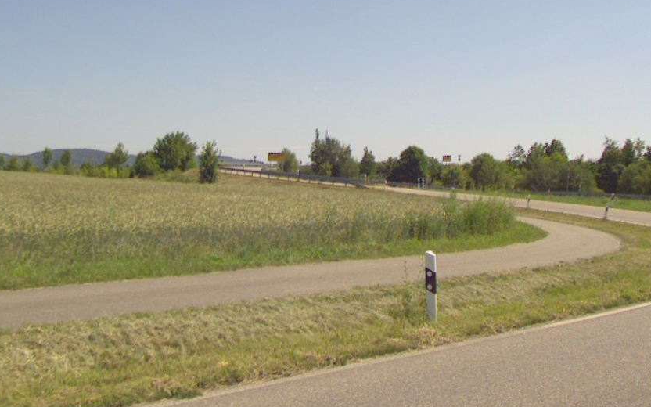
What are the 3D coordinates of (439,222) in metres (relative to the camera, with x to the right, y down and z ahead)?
(3.41, 0.55, 23.80)

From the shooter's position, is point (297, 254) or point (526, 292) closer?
point (526, 292)

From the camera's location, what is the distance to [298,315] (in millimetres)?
10601

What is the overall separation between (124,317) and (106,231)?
7076 mm

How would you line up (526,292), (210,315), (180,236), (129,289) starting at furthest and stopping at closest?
(180,236)
(526,292)
(129,289)
(210,315)

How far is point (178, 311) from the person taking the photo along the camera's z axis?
981 cm

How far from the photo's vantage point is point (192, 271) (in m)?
14.1

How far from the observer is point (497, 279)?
15.0 metres

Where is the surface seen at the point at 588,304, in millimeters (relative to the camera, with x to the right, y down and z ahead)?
(3795, 1412, 11619)

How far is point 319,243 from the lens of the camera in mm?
19574

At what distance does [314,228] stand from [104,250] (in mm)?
6366

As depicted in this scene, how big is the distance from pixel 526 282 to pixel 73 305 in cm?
884

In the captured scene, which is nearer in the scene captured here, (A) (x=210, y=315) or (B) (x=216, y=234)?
(A) (x=210, y=315)

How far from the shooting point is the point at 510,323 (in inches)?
384

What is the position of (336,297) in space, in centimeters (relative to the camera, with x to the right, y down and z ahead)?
(14, 133, 1164)

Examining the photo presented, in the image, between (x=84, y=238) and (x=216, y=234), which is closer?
(x=84, y=238)

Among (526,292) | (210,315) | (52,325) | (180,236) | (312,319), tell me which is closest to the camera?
(52,325)

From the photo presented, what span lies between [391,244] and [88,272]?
31.0 feet

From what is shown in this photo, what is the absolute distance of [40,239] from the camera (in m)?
14.8

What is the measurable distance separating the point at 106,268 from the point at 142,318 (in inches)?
175

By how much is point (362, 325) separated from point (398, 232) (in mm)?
11305

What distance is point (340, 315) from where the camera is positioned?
10932 mm

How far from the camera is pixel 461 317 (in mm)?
10964
